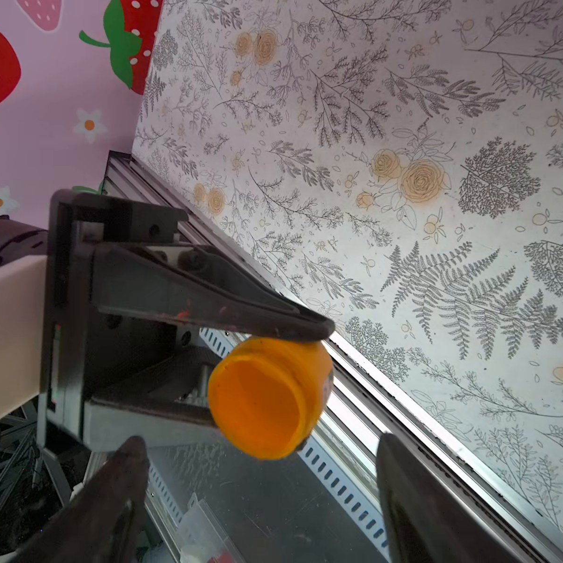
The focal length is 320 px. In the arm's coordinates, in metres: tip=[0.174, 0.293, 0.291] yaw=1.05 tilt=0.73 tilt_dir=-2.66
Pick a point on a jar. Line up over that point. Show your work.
Jar: pixel (268, 397)
Spot straight below the gripper: (261, 456)
Gap right in the image ≈ 0.003 m
Gap up in the image ≈ 0.018 m
Image right, in the arm's axes = (cos(yaw), sin(yaw)) = (cos(1.05), sin(1.05)) = (0.498, 0.867)
Image up, in the arm's axes = (-sin(yaw), cos(yaw)) = (-0.867, 0.498)
Move = gap right * image right + gap up * image up = 0.003 * (0.498, 0.867) + 0.018 * (-0.867, 0.498) = (-0.014, 0.012) m
Target = tip + move = (0.174, 0.293) + (-0.014, 0.012) = (0.160, 0.305) m
Length of the move = sqrt((-0.014)^2 + 0.012^2) = 0.018 m
Lined up already (within 0.02 m)? 0.018 < 0.02, so yes
